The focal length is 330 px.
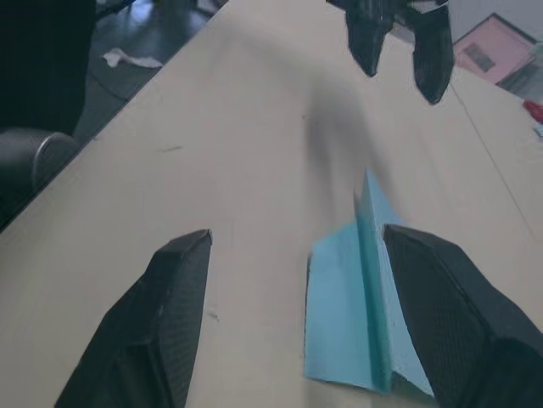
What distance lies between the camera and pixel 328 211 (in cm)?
25.5

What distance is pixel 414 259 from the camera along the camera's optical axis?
8.3 cm

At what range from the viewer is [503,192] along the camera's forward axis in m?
0.42

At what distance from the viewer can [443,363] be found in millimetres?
69

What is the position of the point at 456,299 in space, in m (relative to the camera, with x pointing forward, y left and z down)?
(0.065, -0.036, 0.019)

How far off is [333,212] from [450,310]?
0.622 ft

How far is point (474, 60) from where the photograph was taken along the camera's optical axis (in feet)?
2.87

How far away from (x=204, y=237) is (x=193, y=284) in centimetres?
1.6

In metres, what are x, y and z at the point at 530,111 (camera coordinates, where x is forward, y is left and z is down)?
(0.734, -0.578, -0.202)

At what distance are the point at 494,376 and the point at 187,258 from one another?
6.4 centimetres

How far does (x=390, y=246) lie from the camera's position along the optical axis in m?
0.10

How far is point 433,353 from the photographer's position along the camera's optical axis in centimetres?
7.2

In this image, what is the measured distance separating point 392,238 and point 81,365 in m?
0.08

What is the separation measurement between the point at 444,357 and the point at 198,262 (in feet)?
0.20

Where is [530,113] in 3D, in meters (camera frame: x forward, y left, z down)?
(0.731, -0.577, -0.198)

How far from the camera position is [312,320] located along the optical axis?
0.19 m

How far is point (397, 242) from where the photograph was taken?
0.10 meters
